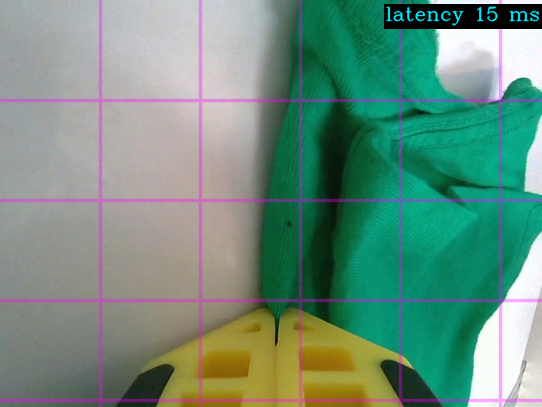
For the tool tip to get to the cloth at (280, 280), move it 0.1 centimeters right, 1.8 centimeters up and 0.2 centimeters back.
